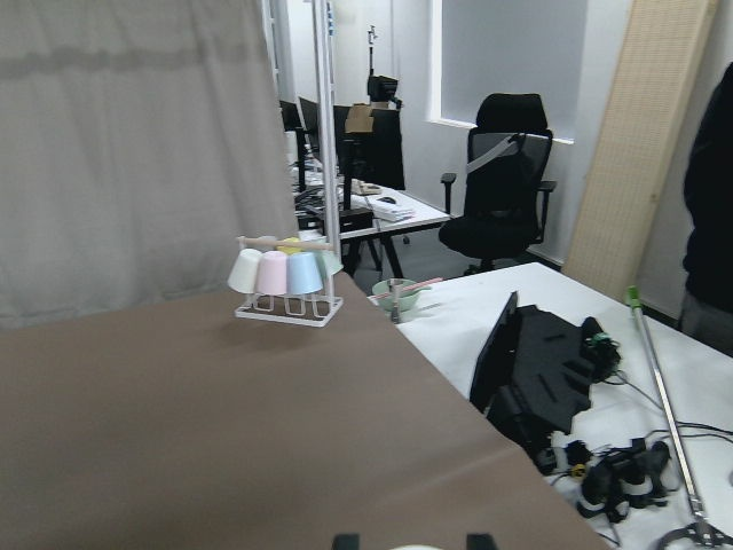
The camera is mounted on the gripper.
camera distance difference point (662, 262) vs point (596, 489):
6ft
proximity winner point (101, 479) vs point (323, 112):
Point (101, 479)
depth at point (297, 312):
4ft
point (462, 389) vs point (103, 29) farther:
Point (103, 29)
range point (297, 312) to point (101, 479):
2ft
